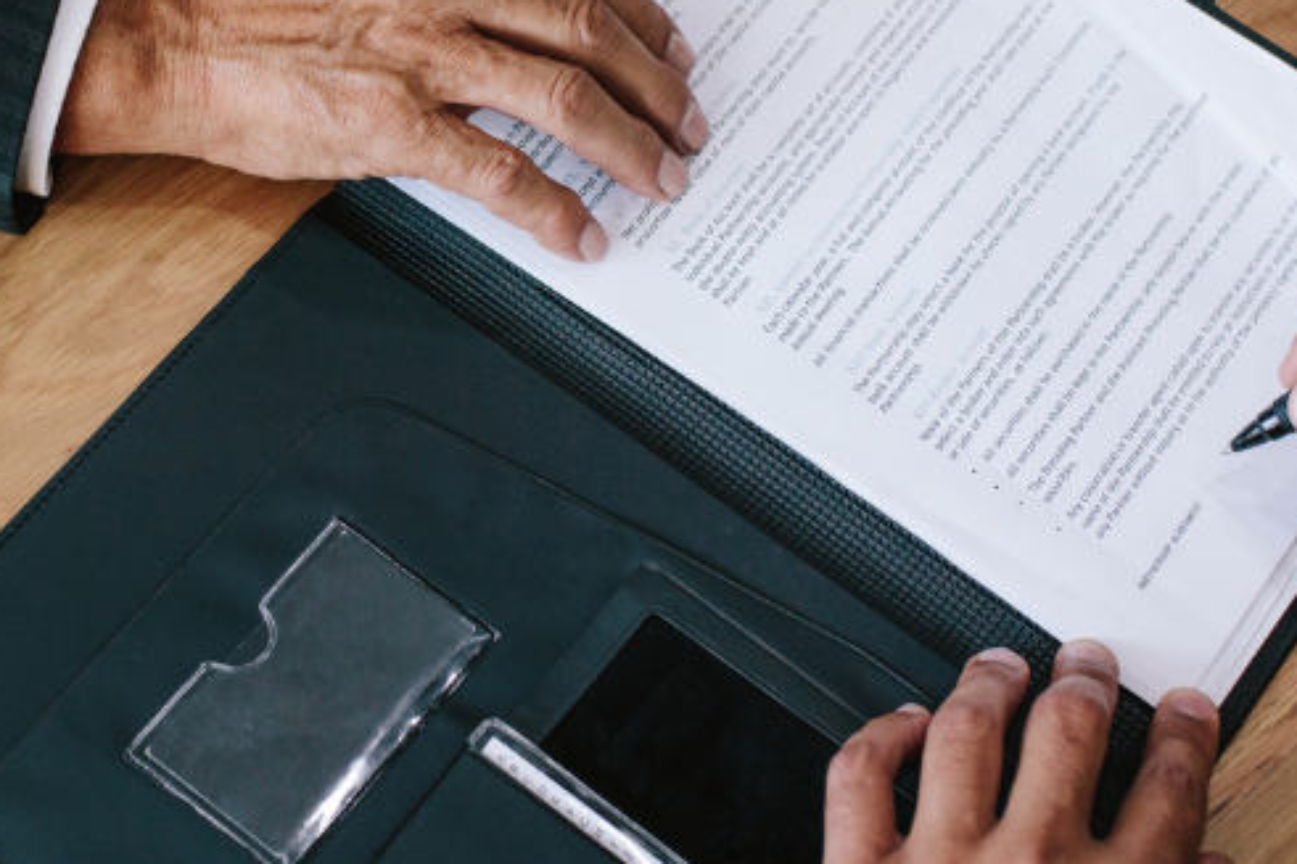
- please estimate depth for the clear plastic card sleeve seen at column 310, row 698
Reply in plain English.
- Relative to the camera, the clear plastic card sleeve seen at column 310, row 698 sits at a depth of 0.609 m.
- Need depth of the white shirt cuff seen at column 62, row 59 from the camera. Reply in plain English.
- The white shirt cuff seen at column 62, row 59 is at a depth of 0.674 m.
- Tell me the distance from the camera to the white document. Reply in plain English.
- From where the picture was taken, the white document is about 0.669 m away.
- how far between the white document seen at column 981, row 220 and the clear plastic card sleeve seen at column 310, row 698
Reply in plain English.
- A string stretched from the white document seen at column 981, row 220 to the clear plastic card sleeve seen at column 310, row 698 would measure 0.232 m.
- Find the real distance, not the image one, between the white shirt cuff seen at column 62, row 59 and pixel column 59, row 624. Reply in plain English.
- Between the white shirt cuff seen at column 62, row 59 and pixel column 59, row 624, the distance is 0.161 m.
